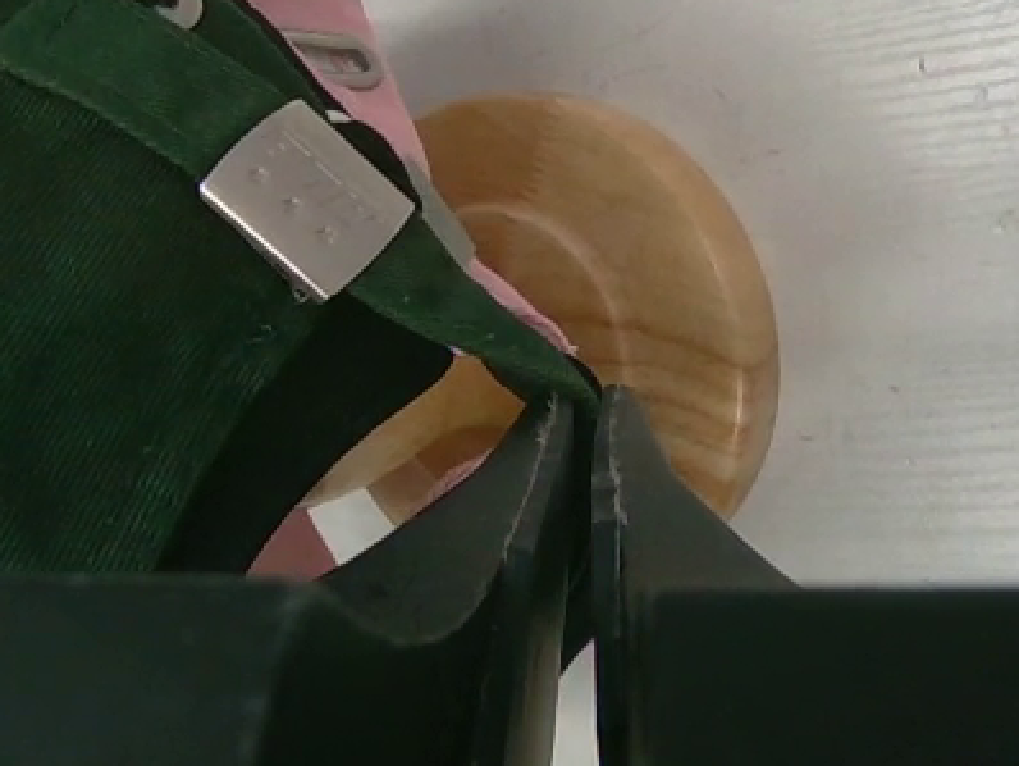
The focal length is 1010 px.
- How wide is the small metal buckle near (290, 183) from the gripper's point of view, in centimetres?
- 2.4 cm.
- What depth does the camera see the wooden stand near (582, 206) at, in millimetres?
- 275 mm.
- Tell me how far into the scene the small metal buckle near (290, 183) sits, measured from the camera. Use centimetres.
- 13.4 cm.
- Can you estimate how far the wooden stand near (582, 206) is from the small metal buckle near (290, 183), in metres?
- 0.145 m.
